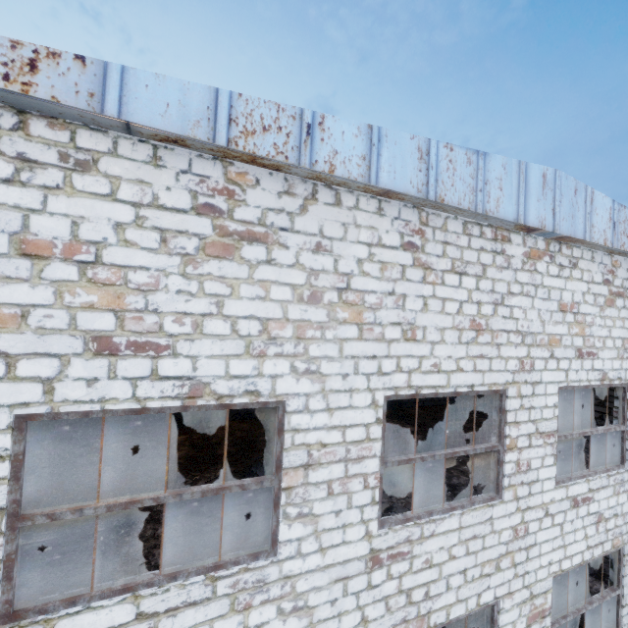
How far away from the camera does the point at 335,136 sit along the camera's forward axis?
427 centimetres

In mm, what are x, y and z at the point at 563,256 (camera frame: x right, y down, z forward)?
(5399, -1241, 6789)

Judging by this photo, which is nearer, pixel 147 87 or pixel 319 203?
pixel 147 87

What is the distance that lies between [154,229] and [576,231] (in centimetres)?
782

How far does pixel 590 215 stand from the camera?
6660mm

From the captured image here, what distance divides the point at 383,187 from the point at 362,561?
221 inches

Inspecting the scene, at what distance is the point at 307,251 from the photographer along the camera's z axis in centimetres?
444

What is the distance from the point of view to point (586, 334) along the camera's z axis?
280 inches

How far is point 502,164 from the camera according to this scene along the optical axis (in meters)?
5.59

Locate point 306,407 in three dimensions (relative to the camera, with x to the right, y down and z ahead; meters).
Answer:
(-0.10, 1.32, 4.43)

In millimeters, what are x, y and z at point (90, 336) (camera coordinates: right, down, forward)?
(-2437, 241, 3428)

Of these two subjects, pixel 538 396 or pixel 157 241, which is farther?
pixel 538 396

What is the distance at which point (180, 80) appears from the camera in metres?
3.51

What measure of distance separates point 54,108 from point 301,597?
662cm

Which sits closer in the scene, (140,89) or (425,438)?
(140,89)

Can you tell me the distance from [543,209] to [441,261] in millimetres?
2553

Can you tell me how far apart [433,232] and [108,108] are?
471 centimetres

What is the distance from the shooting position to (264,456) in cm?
984

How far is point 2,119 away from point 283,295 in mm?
3389

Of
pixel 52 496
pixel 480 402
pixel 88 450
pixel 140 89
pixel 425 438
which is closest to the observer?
pixel 140 89

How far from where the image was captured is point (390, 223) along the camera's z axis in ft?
16.4

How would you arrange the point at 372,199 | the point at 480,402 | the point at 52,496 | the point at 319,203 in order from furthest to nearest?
the point at 480,402 → the point at 52,496 → the point at 372,199 → the point at 319,203

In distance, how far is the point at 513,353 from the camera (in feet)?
20.2
